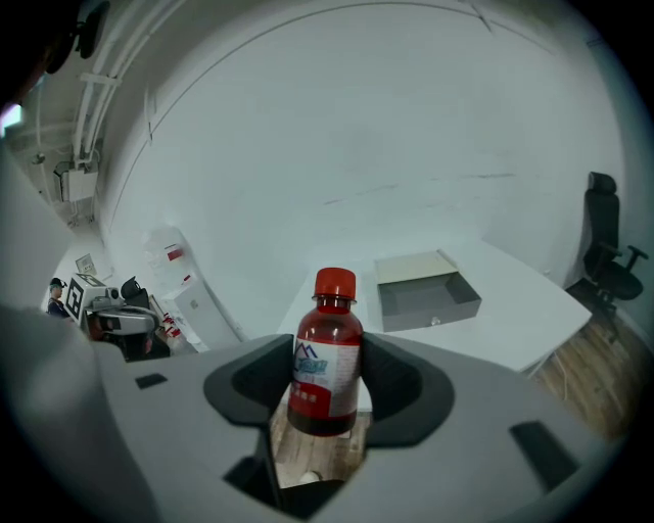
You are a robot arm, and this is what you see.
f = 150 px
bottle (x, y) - (324, 357)
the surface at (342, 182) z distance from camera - 55.8 centimetres
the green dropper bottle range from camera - not in view
